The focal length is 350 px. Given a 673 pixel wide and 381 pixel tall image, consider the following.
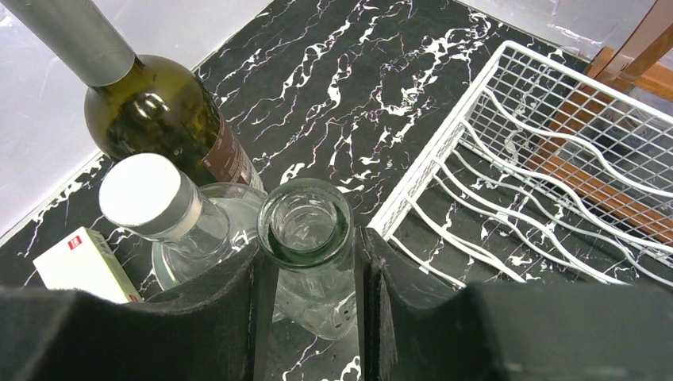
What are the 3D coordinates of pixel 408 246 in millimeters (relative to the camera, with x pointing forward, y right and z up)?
(358, 74, -54)

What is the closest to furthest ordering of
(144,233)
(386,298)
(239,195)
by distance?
(386,298) < (144,233) < (239,195)

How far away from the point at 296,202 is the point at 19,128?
42.6cm

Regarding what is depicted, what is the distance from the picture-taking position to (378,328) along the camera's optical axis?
3.16 inches

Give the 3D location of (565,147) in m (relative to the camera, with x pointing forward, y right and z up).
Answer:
(0.341, 0.229, 0.047)

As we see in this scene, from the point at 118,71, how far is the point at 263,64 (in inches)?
12.29

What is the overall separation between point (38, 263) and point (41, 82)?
0.618 ft

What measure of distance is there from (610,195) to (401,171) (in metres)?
0.204

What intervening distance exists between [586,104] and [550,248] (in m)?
0.154

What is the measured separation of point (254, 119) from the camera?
0.426 meters

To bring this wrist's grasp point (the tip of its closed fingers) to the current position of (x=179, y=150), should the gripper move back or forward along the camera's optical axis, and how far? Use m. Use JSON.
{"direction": "forward", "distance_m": 0.058}

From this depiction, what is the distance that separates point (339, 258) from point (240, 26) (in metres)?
0.480

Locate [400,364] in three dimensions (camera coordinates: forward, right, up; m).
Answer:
(0.062, 0.012, -0.031)

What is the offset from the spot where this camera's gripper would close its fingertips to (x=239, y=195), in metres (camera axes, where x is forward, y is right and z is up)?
(0.070, -0.054, 0.017)

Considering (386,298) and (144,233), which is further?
(144,233)

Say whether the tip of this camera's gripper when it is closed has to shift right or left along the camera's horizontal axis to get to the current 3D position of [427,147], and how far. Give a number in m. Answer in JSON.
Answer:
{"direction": "right", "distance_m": 0.069}

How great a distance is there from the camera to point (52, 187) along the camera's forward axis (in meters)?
0.405

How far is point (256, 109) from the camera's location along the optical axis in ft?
1.417

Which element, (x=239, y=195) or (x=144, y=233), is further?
(x=239, y=195)

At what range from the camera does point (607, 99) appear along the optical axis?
0.841 ft

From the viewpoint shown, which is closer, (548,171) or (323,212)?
(323,212)

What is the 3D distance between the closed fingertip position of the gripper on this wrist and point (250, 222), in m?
0.073

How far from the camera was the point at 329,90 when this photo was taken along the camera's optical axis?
43.7 cm

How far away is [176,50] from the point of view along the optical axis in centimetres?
46.4

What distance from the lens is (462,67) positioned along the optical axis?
44.3 centimetres

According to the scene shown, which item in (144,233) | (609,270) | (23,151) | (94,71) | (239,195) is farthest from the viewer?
(23,151)

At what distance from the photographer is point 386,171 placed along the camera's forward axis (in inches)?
15.44
